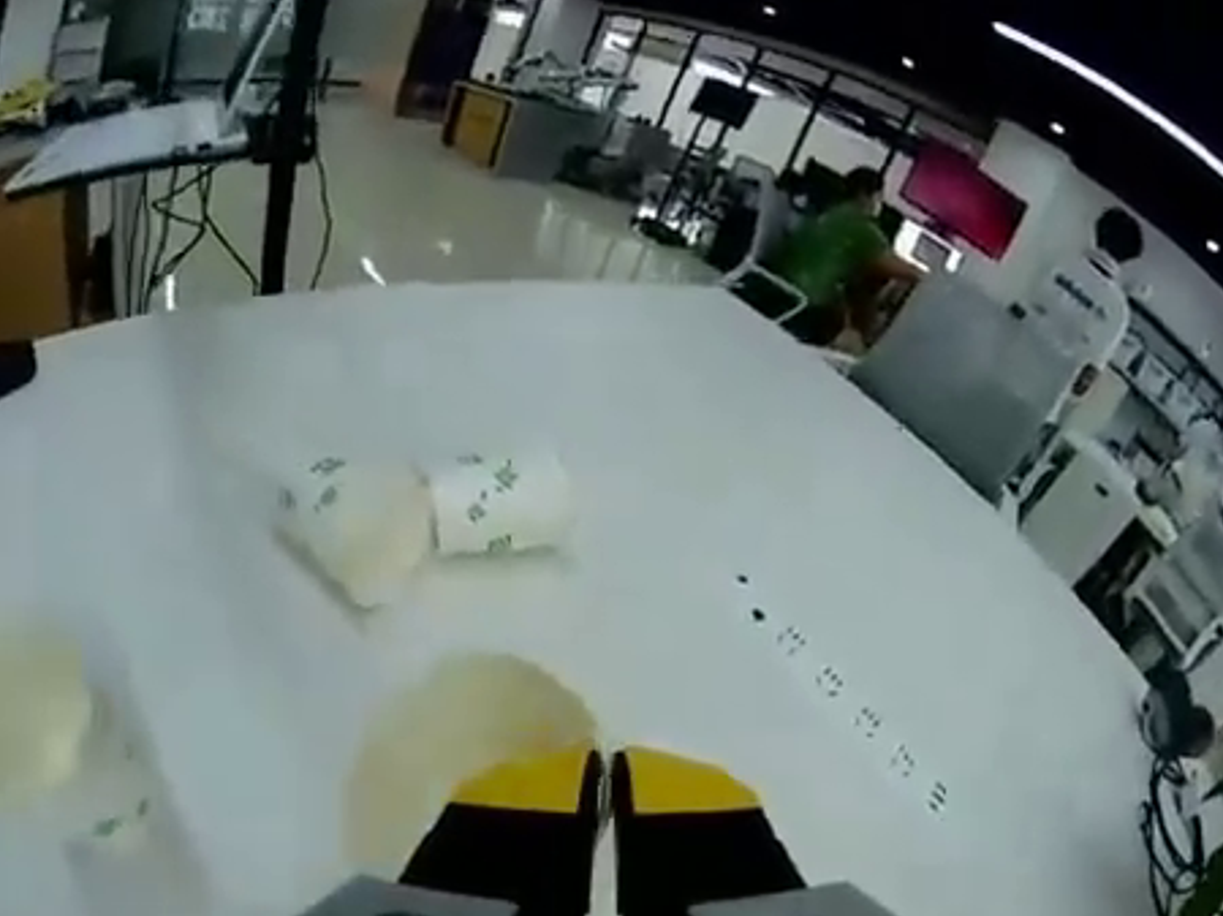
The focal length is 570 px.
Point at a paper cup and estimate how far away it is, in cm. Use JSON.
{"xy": [498, 501], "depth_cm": 32.2}
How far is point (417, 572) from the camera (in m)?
0.325
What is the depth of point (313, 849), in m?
0.183
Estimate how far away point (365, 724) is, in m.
0.239
